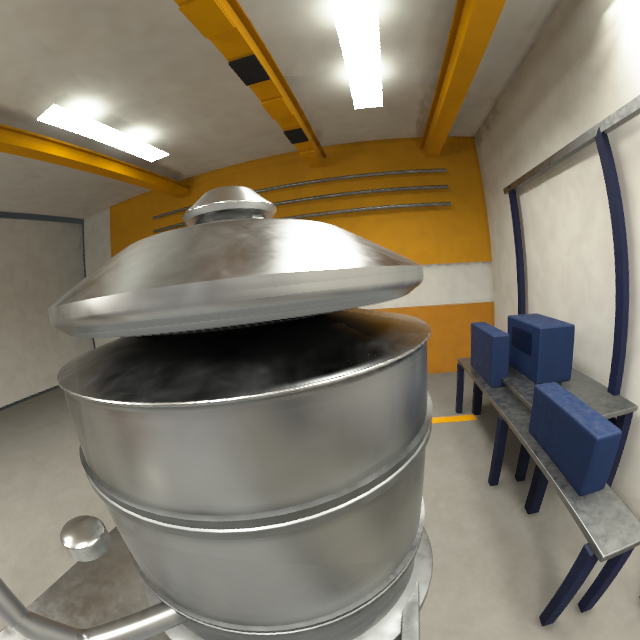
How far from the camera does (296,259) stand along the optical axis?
371mm

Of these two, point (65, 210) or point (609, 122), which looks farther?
point (65, 210)

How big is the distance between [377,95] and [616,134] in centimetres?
267.3

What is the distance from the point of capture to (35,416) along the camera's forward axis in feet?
12.653

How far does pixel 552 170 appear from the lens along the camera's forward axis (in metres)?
2.342

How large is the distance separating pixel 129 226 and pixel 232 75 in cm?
485.8

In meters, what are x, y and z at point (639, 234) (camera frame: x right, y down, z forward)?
(2.263, -0.606, 1.308)

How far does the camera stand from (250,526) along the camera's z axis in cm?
34.6

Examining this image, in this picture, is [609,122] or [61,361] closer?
[609,122]

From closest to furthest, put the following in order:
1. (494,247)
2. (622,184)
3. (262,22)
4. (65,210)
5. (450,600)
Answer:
(450,600)
(622,184)
(262,22)
(494,247)
(65,210)

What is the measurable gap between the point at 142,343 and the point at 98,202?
748.2 cm

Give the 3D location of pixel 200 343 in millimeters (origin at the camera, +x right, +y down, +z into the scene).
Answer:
(-189, 37, 467)

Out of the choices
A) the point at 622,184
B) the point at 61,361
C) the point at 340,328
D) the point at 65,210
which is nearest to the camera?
the point at 340,328

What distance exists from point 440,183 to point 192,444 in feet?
18.020

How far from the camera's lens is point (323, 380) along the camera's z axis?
361mm

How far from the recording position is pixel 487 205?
4532 mm

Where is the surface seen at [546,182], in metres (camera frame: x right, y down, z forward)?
(2.461, -1.494, 2.527)

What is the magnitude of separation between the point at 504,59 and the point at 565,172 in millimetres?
1522

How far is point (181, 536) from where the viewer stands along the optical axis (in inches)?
13.92

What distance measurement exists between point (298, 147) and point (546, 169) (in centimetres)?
330.9

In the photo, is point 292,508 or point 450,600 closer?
point 292,508

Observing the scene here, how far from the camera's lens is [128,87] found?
2.280 meters

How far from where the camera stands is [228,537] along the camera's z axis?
1.115ft
